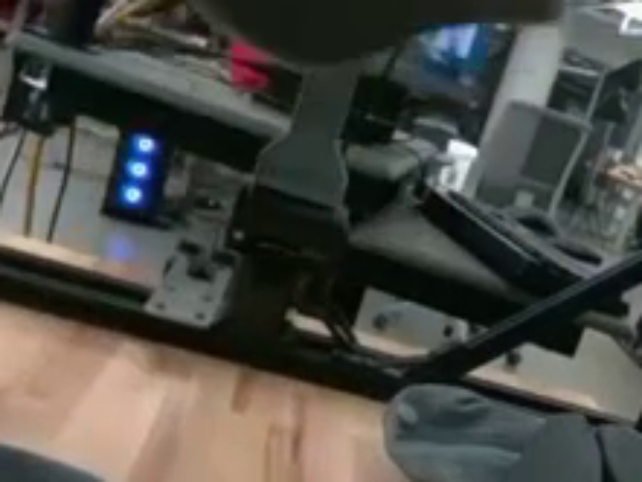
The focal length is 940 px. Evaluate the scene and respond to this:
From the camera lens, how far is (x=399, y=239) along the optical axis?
3.716 ft

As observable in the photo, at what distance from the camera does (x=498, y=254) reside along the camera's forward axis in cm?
112.9

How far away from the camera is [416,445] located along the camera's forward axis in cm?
61.8

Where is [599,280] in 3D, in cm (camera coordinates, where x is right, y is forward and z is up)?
(24.8, 81.1, -3.4)

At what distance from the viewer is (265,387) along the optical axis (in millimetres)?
745

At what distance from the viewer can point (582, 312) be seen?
813 mm

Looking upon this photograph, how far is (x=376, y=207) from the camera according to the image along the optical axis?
1.23 metres

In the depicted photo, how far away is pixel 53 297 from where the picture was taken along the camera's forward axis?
78.4 cm

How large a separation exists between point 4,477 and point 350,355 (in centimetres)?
44.6

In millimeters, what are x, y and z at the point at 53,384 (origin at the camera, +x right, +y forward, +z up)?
(-166, 646, -94)

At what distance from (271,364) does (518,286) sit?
391mm

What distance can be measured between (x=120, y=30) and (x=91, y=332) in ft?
2.14

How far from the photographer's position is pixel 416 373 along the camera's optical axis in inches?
31.93

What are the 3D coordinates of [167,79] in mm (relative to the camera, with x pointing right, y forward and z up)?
(-176, 1213, 193)

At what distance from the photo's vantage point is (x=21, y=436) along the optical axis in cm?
56.9
